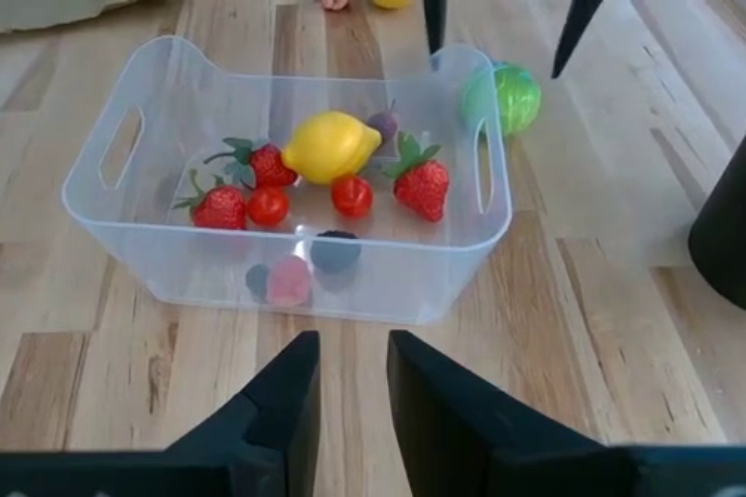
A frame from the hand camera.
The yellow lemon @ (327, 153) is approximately 4.3 cm in width.
